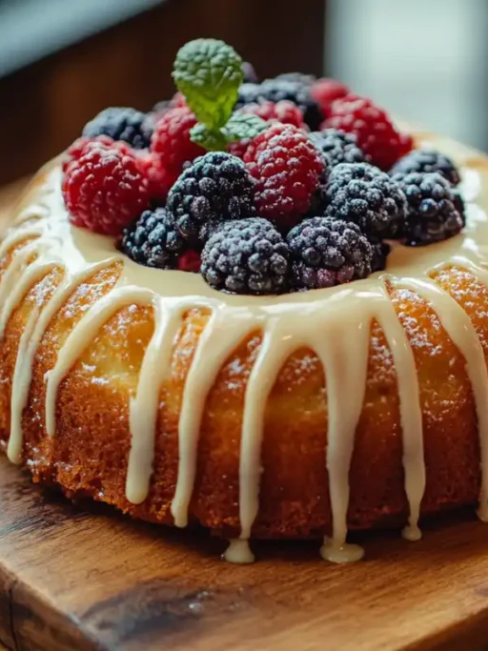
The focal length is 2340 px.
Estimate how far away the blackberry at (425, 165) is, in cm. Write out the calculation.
Edge pixels: (390, 170), (460, 181)
Actual span ≈ 2.3 cm
Apparent span = sqrt((460 - 390)^2 + (181 - 170)^2) = 71 px
Distance = focal length * actual span / apparent span = 2340 * 2.3 / 71 = 75.8 cm
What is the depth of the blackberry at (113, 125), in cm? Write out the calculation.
Edge pixels: (83, 127), (150, 142)
Actual span ≈ 2.2 cm
Apparent span = sqrt((150 - 83)^2 + (142 - 127)^2) = 69 px
Distance = focal length * actual span / apparent span = 2340 * 2.2 / 69 = 74.6 cm
